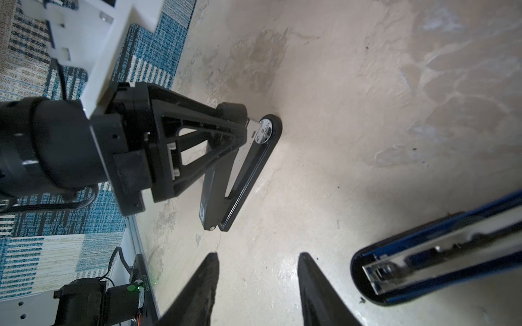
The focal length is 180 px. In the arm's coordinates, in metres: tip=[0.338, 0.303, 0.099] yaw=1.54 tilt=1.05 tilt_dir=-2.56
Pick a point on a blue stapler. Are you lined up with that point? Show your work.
Blue stapler: at (423, 262)
Spot straight below the gripper: (326, 250)
Offset right in the picture ≈ 0.063 m
Offset up in the picture ≈ 0.002 m
Picture right, in the arm's axes = (cos(yaw), sin(yaw)) = (cos(1.54), sin(1.54)) = (0.031, 1.000)
Picture up, in the arm's axes = (-sin(yaw), cos(yaw)) = (-1.000, 0.031)
Move = offset right × picture right + offset up × picture up = 0.063 × (0.031, 1.000) + 0.002 × (-1.000, 0.031) = (0.000, 0.063) m
Goal = tip + move = (0.338, 0.303) + (0.000, 0.063) = (0.338, 0.366) m
Length of the move = √(0.000² + 0.063²) = 0.063 m
Lined up (within 0.02 m)? 0.063 ≥ 0.02, so no
